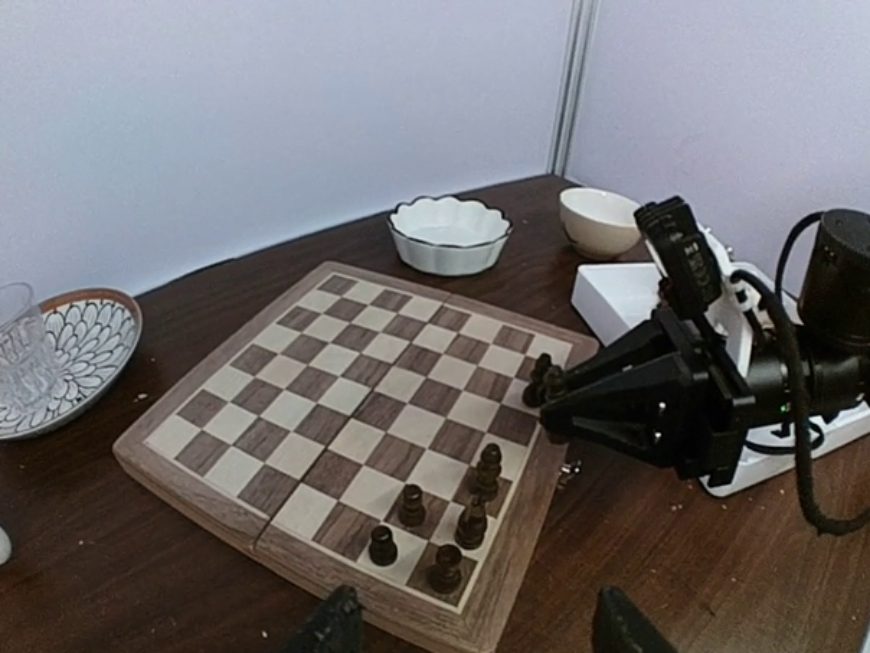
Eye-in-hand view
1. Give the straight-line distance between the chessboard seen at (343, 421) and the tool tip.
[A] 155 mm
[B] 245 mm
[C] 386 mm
[B] 245 mm
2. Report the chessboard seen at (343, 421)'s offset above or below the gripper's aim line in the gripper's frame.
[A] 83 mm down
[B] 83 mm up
[A] 83 mm down
